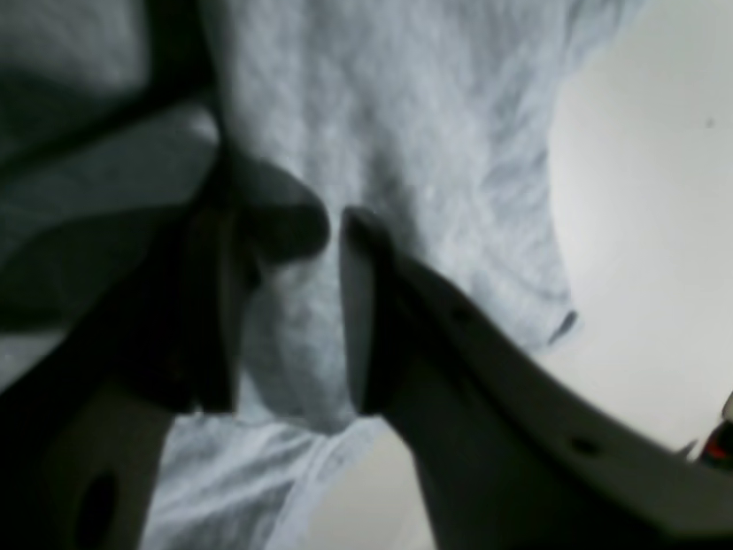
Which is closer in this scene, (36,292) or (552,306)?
(36,292)

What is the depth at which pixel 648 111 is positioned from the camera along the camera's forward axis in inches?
8.64

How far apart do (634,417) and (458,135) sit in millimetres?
407

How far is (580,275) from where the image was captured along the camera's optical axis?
256 mm

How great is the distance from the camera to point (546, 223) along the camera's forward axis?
0.209 metres

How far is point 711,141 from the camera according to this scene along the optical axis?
0.883 feet

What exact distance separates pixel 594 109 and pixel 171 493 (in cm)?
20.1

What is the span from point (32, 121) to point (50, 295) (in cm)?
3.5

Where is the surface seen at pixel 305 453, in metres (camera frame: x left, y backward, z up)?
(0.022, -0.175, -0.065)

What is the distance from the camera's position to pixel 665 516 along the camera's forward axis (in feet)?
0.159

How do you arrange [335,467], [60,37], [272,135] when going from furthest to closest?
1. [335,467]
2. [272,135]
3. [60,37]

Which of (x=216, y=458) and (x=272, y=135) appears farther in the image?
(x=216, y=458)

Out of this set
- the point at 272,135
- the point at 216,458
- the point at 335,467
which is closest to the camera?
the point at 272,135

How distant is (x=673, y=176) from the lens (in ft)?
0.864

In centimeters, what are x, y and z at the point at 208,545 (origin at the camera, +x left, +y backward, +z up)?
(5.7, -16.7, -9.8)

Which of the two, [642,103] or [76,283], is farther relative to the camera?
[642,103]

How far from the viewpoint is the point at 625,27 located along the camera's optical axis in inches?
7.08

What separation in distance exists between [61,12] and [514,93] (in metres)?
0.120

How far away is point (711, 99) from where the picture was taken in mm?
247

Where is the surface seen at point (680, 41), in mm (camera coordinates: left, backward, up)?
(-120, -209, 91)

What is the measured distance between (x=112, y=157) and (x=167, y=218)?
1.7 centimetres

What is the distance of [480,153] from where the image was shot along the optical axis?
155 millimetres
